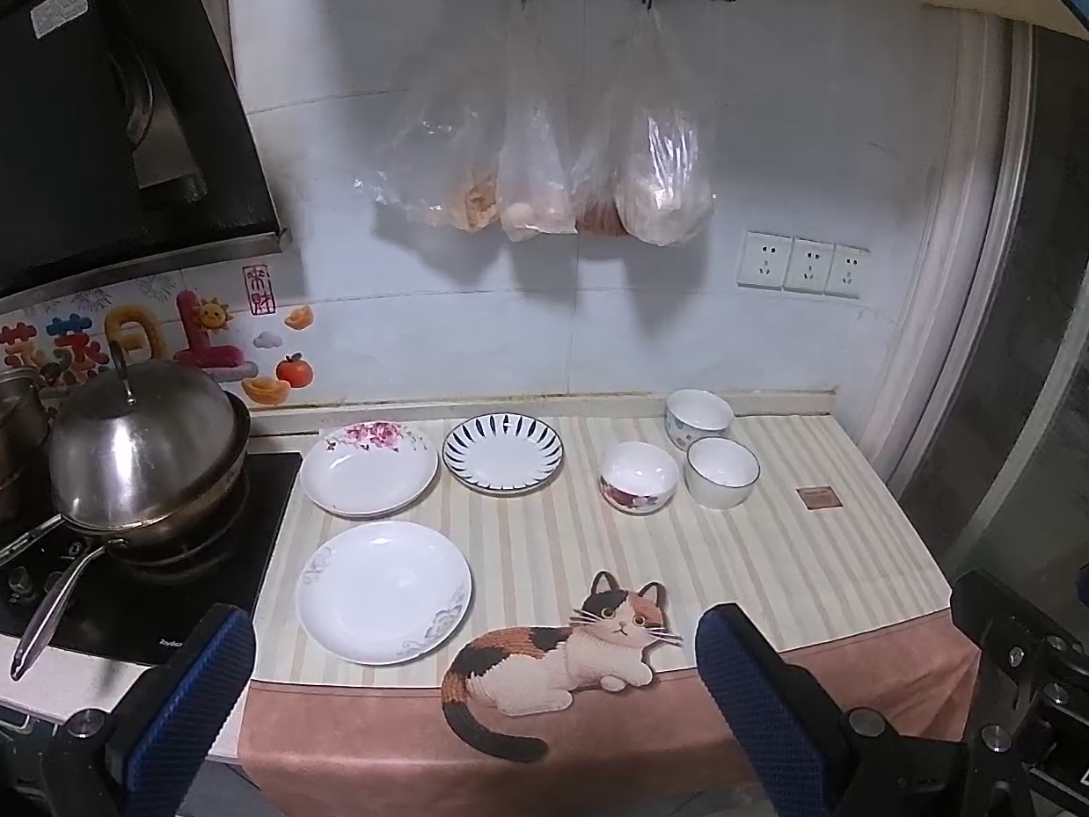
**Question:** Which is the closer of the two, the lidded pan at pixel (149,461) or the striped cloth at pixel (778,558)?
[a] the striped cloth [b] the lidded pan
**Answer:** [b] the lidded pan

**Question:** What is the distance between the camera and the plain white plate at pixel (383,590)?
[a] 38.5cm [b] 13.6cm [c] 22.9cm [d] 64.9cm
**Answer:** [d] 64.9cm

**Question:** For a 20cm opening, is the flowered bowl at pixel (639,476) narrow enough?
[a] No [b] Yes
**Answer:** [b] Yes

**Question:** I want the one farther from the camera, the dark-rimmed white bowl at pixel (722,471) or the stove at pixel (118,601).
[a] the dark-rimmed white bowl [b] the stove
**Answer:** [a] the dark-rimmed white bowl

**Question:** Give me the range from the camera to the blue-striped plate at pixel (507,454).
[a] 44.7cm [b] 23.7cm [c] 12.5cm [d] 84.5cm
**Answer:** [d] 84.5cm

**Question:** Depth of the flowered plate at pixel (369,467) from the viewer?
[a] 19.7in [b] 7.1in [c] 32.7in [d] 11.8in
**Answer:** [c] 32.7in

